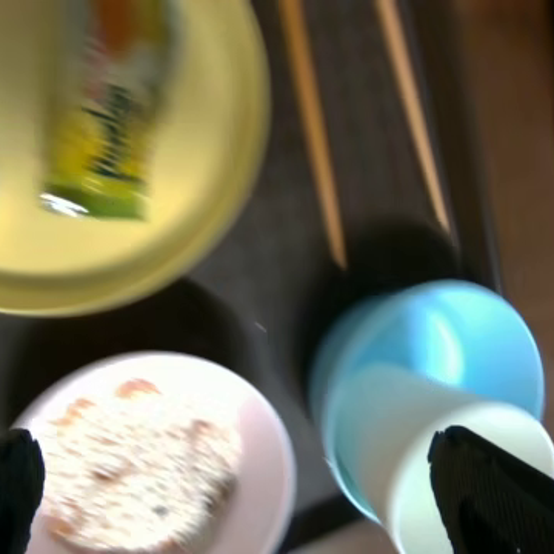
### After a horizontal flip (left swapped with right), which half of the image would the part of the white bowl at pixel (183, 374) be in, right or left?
right

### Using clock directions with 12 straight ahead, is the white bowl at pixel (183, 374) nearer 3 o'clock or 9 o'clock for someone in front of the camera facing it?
3 o'clock

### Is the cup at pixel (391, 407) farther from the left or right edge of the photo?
left

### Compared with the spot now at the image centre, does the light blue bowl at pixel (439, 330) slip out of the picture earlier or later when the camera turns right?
later

